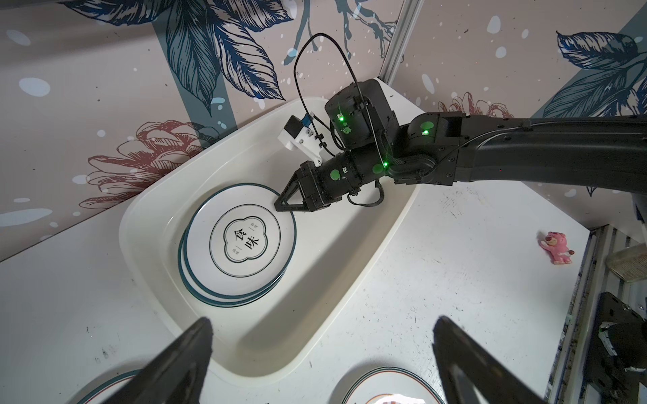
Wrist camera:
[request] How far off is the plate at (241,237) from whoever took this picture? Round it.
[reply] about 0.40 m
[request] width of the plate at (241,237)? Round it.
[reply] about 0.18 m
